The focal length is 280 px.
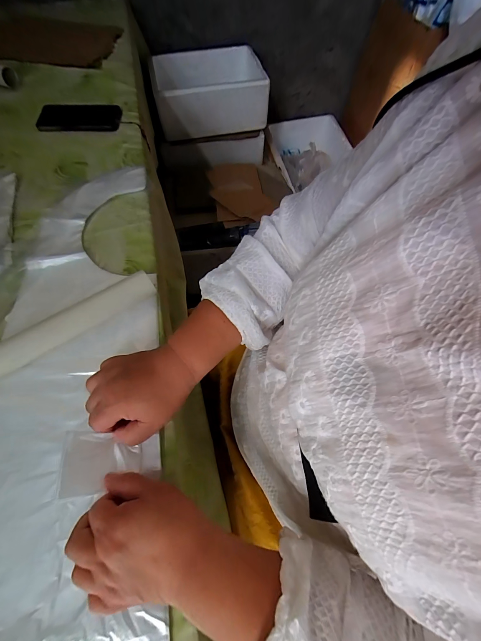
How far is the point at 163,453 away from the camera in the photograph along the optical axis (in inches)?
13.04

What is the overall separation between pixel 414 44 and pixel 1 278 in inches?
56.83

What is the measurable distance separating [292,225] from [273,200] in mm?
795

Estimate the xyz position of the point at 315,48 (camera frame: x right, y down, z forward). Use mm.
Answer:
(316, -1155, 1175)

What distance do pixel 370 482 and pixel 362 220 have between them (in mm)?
182

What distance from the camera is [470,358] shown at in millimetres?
135

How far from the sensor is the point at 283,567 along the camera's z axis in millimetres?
228

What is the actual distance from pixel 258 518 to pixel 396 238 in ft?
1.28

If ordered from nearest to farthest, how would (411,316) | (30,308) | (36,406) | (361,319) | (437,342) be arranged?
(437,342)
(411,316)
(361,319)
(36,406)
(30,308)

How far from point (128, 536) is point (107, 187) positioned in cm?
52.5

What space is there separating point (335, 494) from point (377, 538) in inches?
1.30

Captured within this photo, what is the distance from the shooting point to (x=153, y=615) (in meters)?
0.27

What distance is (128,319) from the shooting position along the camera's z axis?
396 millimetres

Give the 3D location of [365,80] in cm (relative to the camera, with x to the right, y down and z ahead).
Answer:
(59.8, -114.8, 132.5)

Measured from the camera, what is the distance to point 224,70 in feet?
3.03

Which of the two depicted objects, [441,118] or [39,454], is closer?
[441,118]

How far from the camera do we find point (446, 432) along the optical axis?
0.15m

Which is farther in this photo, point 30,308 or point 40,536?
point 30,308

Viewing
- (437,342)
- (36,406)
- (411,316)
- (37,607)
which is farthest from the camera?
(36,406)

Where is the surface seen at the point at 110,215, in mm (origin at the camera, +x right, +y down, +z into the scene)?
(-229, -184, 487)

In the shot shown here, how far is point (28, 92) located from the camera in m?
0.60

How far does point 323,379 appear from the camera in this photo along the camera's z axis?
0.21m

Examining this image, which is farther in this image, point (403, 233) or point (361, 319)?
point (361, 319)
